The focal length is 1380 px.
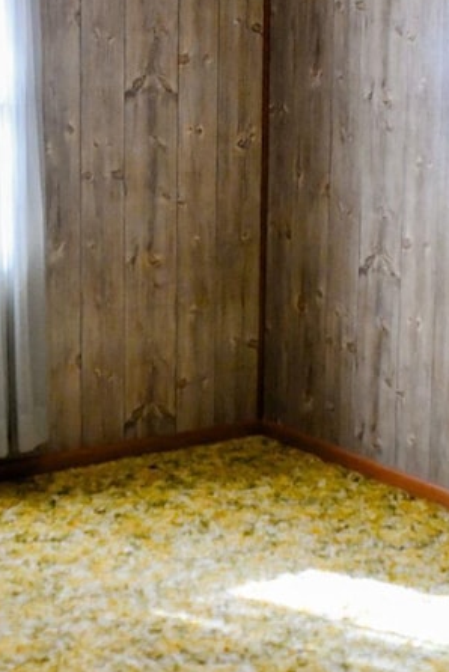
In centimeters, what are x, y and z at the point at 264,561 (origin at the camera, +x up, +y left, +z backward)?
(-70, -13, -435)

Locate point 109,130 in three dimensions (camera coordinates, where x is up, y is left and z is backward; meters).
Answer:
(0.77, 0.43, -5.13)

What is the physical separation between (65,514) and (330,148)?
1.69 m

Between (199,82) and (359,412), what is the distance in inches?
55.6

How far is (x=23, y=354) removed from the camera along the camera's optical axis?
4960 mm

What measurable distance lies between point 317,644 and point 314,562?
1.91ft

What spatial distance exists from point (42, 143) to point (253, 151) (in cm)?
97

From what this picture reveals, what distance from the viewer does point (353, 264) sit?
17.0 ft

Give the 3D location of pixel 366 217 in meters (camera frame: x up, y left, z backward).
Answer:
(0.44, -0.53, -5.08)

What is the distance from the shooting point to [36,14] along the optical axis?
480cm

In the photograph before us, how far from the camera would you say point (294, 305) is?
5515 millimetres

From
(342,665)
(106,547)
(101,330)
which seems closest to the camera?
(342,665)

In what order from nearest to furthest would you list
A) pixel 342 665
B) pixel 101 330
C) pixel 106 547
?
pixel 342 665
pixel 106 547
pixel 101 330

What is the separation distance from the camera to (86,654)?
3.69m

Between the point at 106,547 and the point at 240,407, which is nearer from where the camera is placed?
the point at 106,547

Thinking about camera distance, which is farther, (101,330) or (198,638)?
(101,330)

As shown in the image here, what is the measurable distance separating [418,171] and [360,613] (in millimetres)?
1651

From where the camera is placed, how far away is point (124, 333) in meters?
5.33

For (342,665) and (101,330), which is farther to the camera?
(101,330)

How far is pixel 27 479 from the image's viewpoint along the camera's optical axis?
512cm

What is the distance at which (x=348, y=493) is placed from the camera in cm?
500

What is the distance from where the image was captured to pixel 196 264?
546cm

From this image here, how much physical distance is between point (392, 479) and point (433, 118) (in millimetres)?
1328
